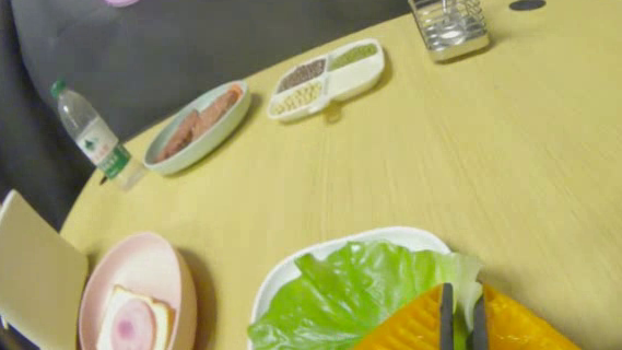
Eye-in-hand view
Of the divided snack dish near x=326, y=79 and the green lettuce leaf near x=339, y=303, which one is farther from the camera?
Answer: The divided snack dish is farther.
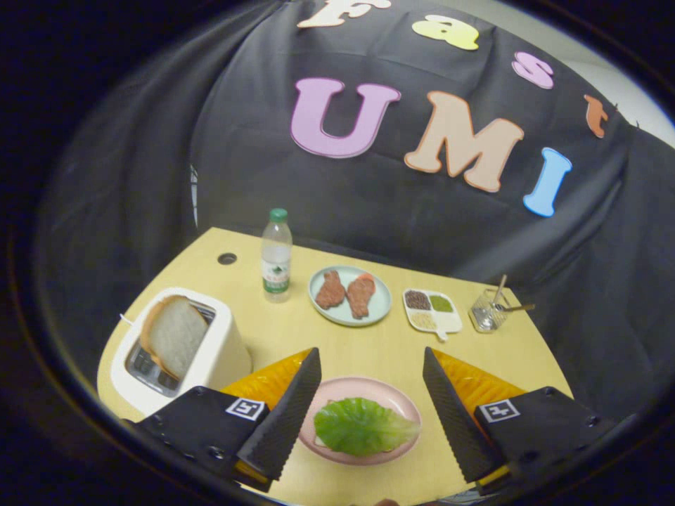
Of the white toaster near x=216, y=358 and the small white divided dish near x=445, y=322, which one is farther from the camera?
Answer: The small white divided dish is farther.
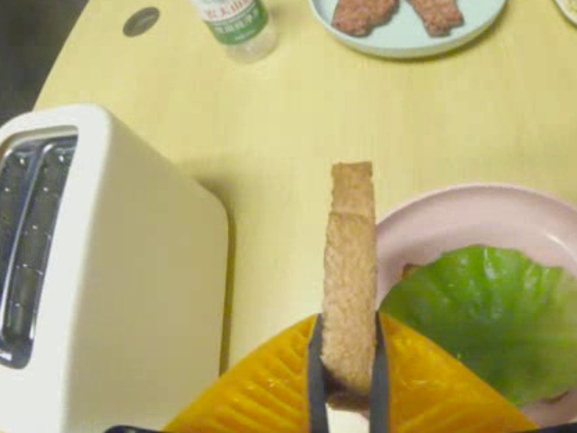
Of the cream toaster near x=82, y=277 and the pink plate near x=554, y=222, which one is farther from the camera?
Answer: The pink plate is farther.
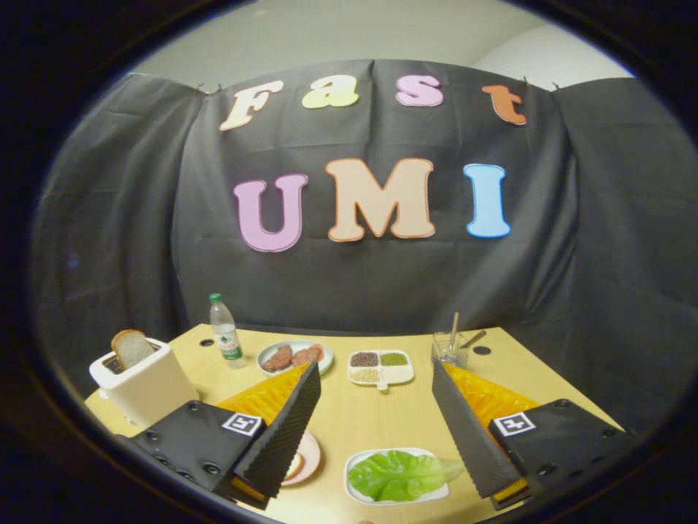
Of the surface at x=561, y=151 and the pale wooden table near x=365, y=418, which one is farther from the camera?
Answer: The surface at x=561, y=151 is farther.
